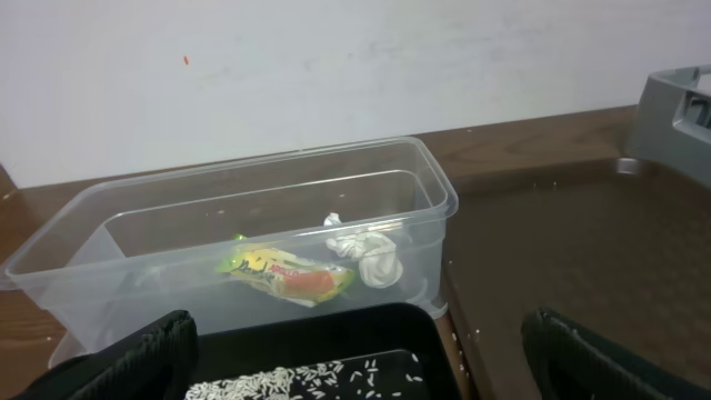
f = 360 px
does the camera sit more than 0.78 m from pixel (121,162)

no

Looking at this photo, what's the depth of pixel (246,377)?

0.267 m

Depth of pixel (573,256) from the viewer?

0.334 m

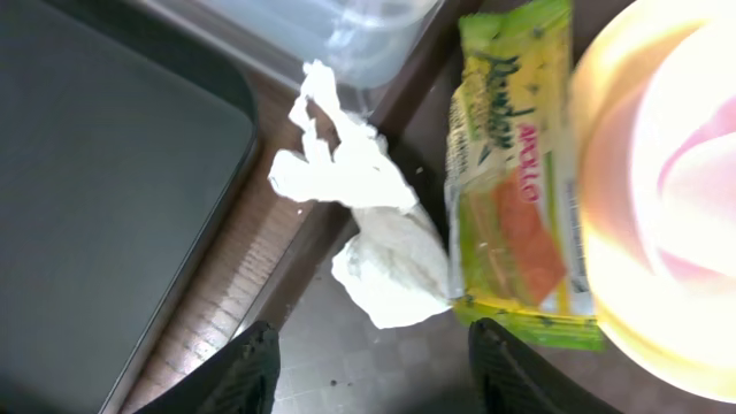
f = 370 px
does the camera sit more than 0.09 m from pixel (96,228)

yes

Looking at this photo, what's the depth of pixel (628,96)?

0.154 m

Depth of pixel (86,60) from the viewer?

0.157 m

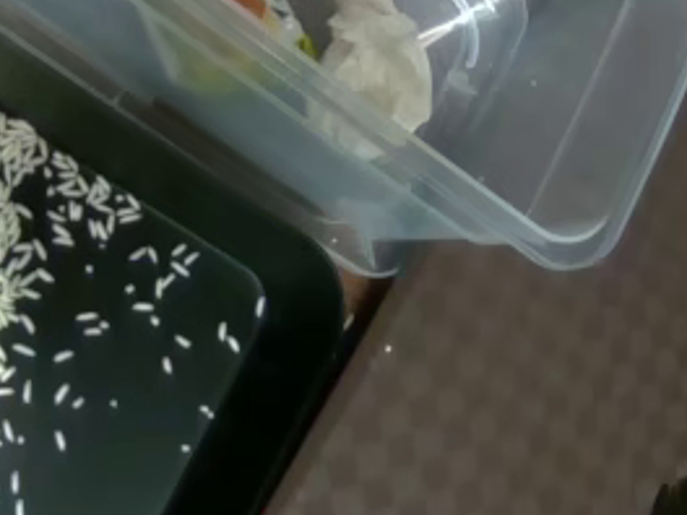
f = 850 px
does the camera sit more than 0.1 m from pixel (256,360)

yes

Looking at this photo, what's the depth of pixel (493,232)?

0.231 m

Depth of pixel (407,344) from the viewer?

0.326 m

